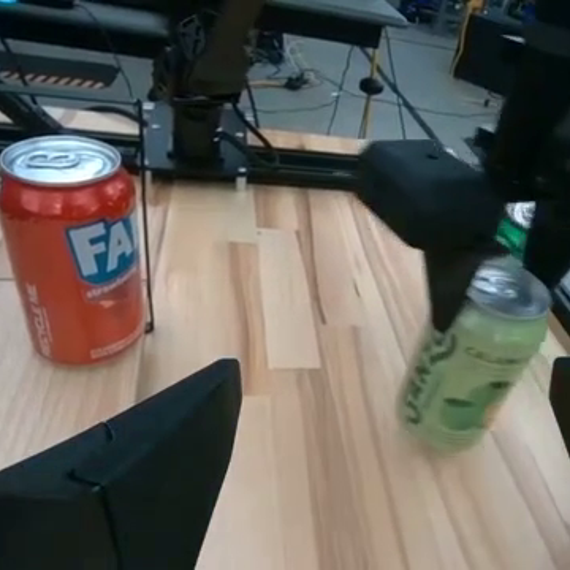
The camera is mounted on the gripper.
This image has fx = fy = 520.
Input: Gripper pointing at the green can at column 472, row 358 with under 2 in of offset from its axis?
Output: No
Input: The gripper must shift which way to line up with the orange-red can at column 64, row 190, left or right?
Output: With respect to the fingers, the orange-red can at column 64, row 190 is located on the left.
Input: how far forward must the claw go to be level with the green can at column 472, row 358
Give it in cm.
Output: The axial distance from the jaws to the green can at column 472, row 358 is 16.1 cm.
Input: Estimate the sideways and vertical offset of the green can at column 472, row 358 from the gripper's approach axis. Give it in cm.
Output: To center the green can at column 472, row 358 on the tool axis, the gripper moves 5.6 cm right and 8.3 cm down.
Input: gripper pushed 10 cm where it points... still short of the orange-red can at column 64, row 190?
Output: Yes
